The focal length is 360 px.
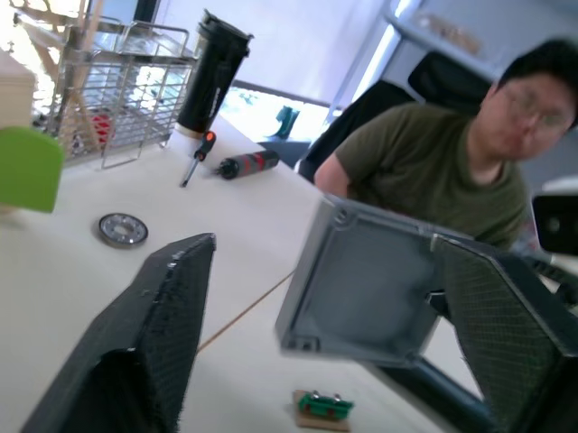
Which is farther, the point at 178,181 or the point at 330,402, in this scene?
the point at 178,181

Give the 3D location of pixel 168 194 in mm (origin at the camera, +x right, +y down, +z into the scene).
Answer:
(-155, -27, 450)

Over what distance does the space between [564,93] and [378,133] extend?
0.37 m

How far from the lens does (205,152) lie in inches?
21.95

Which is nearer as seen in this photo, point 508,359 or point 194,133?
point 508,359

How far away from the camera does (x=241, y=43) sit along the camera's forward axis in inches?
19.41

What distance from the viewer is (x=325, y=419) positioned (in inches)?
11.54

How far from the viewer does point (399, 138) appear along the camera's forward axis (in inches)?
34.40

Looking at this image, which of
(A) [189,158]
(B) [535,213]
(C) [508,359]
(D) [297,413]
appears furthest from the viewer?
(A) [189,158]

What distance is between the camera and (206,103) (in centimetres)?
53.0

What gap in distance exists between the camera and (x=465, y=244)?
87 mm

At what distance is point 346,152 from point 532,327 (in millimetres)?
865

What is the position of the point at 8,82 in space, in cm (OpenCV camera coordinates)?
(-20.5, -9.7, 25.3)

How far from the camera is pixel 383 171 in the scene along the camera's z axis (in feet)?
2.93

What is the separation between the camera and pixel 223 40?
1.581 feet

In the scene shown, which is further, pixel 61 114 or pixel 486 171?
pixel 486 171

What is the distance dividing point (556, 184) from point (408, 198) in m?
0.69

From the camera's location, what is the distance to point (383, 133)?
0.88 m

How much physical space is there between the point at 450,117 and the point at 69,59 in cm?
81.7

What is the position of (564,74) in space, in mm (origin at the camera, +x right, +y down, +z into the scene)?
(537, -278, 691)

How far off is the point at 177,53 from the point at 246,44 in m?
0.10

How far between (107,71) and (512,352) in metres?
0.41

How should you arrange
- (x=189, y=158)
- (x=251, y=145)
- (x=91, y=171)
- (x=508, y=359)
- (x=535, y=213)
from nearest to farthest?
(x=508, y=359) → (x=535, y=213) → (x=91, y=171) → (x=189, y=158) → (x=251, y=145)
